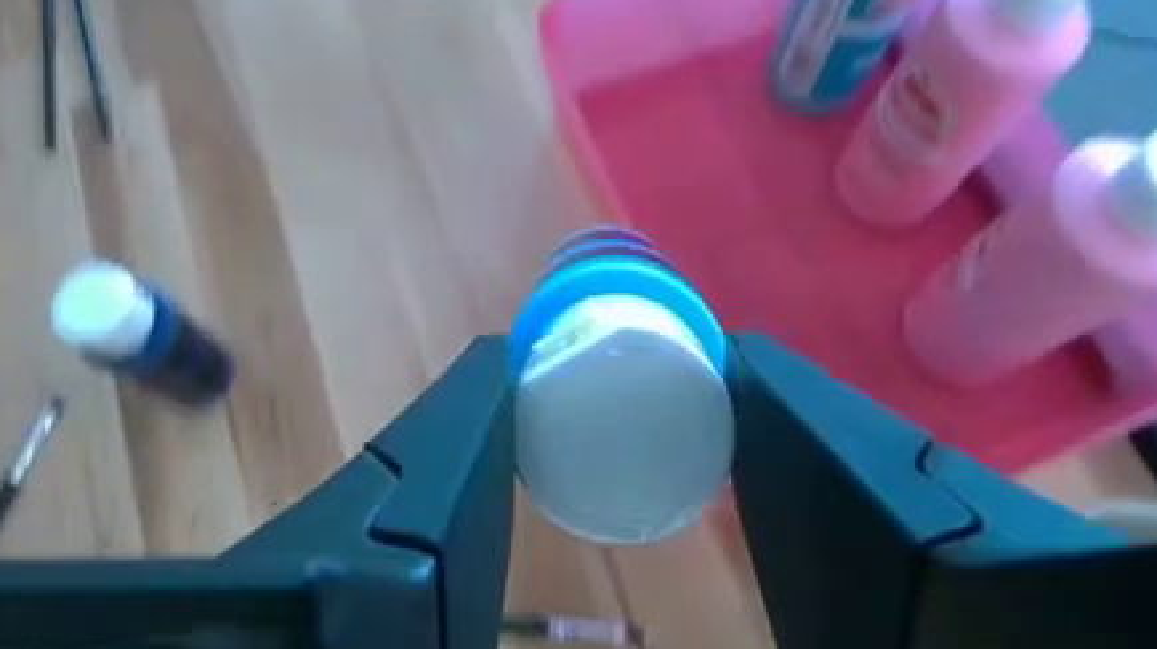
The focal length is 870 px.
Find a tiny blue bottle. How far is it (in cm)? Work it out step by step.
Position in the image: (121, 323)
Endpoints: (118, 373), (170, 298)
Apparent size = √((170 - 118)² + (373 - 298)²) = 91 px
True size ≈ 3.1 cm
Distance from the camera = focal length × true size / apparent size = 870 × 3.1 / 91 = 29.6 cm
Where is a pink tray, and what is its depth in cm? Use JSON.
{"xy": [706, 166], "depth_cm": 42.4}
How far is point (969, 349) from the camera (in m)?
0.342
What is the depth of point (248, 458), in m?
0.367
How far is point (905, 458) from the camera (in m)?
0.070
